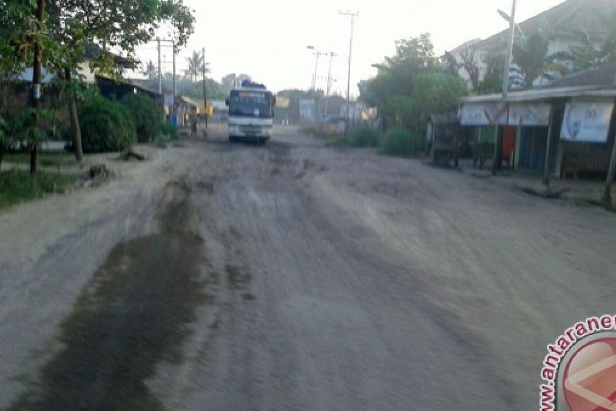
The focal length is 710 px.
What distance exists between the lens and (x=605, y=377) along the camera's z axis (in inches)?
142

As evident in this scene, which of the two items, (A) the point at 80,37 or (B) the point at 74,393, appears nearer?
(B) the point at 74,393

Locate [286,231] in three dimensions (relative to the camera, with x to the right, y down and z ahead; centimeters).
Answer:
(-36, 43, 1170)

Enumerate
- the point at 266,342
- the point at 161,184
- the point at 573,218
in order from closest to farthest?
the point at 266,342
the point at 573,218
the point at 161,184

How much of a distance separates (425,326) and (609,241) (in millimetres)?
5963

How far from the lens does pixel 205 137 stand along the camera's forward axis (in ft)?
160

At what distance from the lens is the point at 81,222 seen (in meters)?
12.1

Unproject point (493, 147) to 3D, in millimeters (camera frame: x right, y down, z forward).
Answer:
(7226, -2274, 27617)

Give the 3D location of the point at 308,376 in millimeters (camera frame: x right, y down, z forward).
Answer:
(0, 1295, 5381)

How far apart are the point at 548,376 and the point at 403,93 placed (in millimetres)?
42978

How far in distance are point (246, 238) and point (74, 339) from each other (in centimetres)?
507

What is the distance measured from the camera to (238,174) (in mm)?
21483

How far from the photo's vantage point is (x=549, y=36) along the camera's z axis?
34437 mm

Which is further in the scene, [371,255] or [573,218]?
[573,218]

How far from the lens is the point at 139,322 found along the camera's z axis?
21.8 feet

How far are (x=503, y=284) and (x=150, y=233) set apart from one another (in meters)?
5.54

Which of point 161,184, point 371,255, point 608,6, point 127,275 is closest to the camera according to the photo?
point 127,275

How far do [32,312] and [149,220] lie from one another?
5.53m

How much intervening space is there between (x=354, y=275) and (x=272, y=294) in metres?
1.39

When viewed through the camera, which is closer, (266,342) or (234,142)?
(266,342)

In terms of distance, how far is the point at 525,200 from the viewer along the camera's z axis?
16833 mm

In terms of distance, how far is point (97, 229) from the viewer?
11.5 m

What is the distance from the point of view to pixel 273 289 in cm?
796
